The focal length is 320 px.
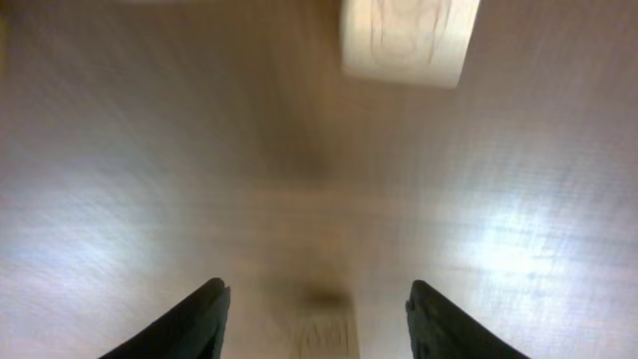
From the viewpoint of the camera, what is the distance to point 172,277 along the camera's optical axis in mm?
141

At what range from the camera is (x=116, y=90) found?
109mm

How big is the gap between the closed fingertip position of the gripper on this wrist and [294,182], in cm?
4.3

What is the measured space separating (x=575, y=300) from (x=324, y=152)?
0.129 metres

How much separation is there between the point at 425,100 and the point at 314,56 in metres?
0.039

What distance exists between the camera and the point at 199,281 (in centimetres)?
14.1

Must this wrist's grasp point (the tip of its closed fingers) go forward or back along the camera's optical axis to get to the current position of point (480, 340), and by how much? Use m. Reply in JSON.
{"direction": "back", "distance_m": 0.034}

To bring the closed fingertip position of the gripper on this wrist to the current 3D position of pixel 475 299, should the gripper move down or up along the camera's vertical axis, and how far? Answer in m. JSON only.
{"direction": "down", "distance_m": 0.018}

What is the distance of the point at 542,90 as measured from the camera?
4.11 inches

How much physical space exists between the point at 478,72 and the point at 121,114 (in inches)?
4.75

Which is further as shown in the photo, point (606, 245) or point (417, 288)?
point (606, 245)

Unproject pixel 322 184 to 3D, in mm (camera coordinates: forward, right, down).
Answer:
(120, 2, 2)

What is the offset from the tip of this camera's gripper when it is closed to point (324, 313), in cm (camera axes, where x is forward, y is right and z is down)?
(5.2, 0.4, 2.7)

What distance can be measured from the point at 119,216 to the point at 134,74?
0.190 feet

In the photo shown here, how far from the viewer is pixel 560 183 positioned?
0.386ft

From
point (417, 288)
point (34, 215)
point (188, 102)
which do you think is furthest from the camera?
point (34, 215)

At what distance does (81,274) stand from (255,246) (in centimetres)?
8.1

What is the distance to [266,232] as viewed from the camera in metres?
0.130

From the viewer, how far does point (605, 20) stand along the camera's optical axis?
0.314ft

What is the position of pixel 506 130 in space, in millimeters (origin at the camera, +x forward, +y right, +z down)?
(110, 65, -16)

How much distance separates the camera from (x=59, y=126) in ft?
0.375

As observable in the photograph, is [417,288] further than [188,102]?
No

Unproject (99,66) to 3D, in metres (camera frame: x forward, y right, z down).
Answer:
(0.105, -0.071, -0.037)

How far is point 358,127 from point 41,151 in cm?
11.7

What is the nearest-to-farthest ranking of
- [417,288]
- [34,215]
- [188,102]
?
[417,288], [188,102], [34,215]

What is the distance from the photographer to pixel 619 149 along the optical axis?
0.111 metres

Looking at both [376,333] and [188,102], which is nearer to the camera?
[188,102]
